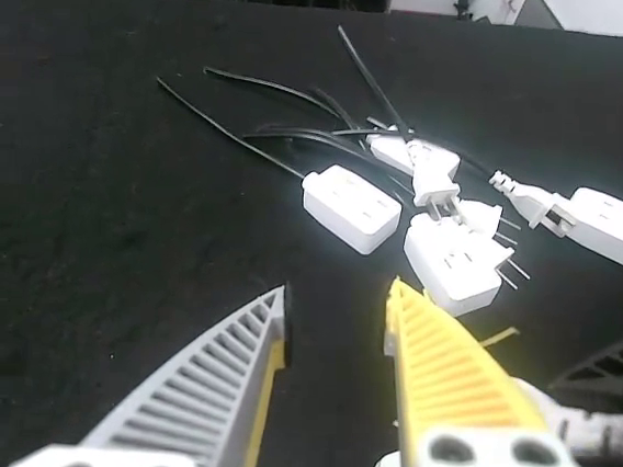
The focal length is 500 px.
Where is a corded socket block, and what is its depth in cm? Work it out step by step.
Position in the image: (462, 284)
Edge pixels: (420, 215), (478, 308)
Apparent size = √((478 − 420)² + (308 − 215)²) = 110 px
Physical size ≈ 5.6 cm
Distance from the camera = focal length × physical size / apparent size = 500 × 5.6 / 110 = 25.5 cm
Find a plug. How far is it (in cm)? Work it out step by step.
Position in the image: (349, 207)
Edge pixels: (308, 174), (388, 235)
Apparent size = √((388 − 308)² + (235 − 174)²) = 101 px
Physical size ≈ 5.7 cm
Distance from the camera = focal length × physical size / apparent size = 500 × 5.7 / 101 = 28.2 cm
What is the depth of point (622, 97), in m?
0.398
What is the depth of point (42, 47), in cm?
34.5
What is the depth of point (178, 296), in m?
0.238
